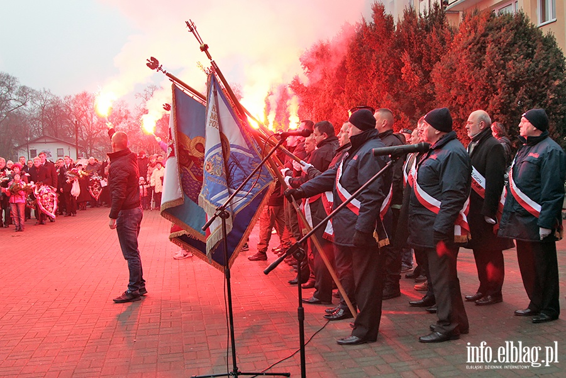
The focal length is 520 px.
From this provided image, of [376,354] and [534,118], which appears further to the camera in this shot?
[534,118]

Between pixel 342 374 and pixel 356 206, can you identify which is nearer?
pixel 342 374

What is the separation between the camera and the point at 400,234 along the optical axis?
670cm

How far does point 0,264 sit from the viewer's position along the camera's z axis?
1004cm

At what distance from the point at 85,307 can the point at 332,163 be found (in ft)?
12.2

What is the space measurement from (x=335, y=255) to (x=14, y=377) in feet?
11.0

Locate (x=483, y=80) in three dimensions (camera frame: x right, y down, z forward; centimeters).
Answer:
(615, -330, 1605)

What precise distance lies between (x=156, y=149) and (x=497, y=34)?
881 inches

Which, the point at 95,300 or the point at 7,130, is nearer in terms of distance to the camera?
the point at 95,300

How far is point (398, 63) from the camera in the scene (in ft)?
70.6

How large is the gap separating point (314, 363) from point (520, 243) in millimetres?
2870

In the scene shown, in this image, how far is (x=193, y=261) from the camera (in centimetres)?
999

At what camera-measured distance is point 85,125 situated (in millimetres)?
64938

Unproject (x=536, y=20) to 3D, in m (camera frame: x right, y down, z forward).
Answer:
(10.78, -7.14, 22.27)

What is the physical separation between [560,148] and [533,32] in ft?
42.0

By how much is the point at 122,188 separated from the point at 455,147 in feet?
13.9

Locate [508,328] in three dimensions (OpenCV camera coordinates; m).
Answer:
(2.37, 1.46, 5.51)

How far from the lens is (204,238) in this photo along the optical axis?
254 inches

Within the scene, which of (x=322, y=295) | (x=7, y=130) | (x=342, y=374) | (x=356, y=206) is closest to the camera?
(x=342, y=374)

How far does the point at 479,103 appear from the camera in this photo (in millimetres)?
16281

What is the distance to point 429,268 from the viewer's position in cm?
528

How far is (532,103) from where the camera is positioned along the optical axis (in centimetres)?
1599

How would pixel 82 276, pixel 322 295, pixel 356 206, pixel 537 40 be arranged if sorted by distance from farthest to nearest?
1. pixel 537 40
2. pixel 82 276
3. pixel 322 295
4. pixel 356 206
